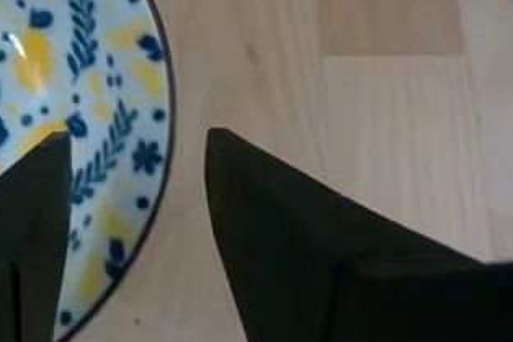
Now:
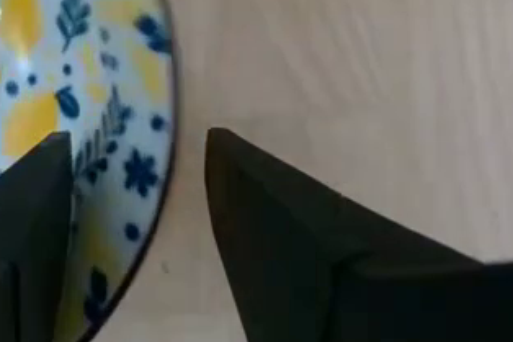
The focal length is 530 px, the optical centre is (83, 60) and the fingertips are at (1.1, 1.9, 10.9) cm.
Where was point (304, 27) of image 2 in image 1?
[278, 125]
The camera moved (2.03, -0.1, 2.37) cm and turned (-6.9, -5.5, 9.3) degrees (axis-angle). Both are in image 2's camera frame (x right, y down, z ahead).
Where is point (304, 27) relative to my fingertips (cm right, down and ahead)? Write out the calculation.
Match in image 1: (278, 125)
Lens distortion: small
Without the rotation = (278, 125) rotated by (6.9, 5.5, -9.3) degrees = (340, 25)
Parallax in x = 340 - 304 = 36 px
Pixels from centre = 340 - 83 = 257 px
Depth = (focal length × move right - pixels from centre × move ahead) / parallax = (530 × 2.03 - 257 × 2.37) / 36 = (1075.9 - 609.09) / 36 = 466.81 / 36 = 13.0 cm
Right of the camera = (x - centre x) × depth / focal length = (304 - 83) × 13.0 / 530 = 5.4 cm
Down from the camera = (y - centre y) × depth / focal length = (27 - 60) × 13.0 / 530 = -0.8 cm
Offset = (right, down, depth) - fingertips = (5.4, -0.8, 13.0) - (1.1, 1.9, 10.9) = (4.3, -2.7, 2.1) cm
Between the fingers? no
